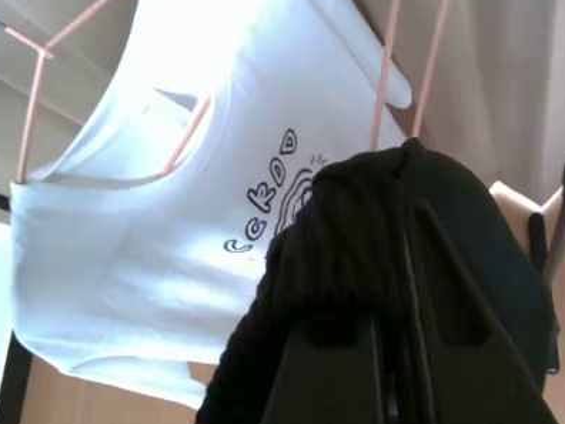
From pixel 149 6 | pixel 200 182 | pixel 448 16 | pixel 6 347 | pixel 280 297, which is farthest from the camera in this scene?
pixel 6 347

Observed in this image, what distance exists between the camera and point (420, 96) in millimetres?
686

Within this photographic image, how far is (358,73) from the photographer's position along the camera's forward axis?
0.578m

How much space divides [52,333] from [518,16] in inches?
23.64

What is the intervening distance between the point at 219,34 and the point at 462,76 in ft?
1.421

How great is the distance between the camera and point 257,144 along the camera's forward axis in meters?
0.504

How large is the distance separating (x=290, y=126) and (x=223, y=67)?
0.439 ft

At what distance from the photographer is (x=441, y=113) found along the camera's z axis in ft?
2.539

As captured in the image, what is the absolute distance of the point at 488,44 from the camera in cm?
62.8

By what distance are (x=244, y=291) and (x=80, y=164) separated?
0.969 feet

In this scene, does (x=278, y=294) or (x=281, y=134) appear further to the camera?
(x=281, y=134)

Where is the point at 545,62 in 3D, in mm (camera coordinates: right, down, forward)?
(347, -199, 575)

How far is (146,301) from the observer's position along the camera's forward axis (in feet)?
1.495

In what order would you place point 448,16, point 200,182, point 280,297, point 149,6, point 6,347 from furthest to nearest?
point 6,347 > point 448,16 > point 200,182 > point 149,6 > point 280,297

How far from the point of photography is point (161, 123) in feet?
1.333

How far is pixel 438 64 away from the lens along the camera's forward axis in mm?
661

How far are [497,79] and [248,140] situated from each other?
1.455ft

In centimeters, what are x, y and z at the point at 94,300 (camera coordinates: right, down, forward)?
(-15.6, 7.5, 41.2)

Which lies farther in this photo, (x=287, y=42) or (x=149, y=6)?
(x=287, y=42)

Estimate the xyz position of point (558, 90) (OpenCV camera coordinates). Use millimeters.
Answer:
(405, -179, 636)

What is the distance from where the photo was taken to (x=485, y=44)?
2.071ft

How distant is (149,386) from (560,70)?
2.132 ft

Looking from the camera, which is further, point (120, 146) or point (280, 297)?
point (120, 146)
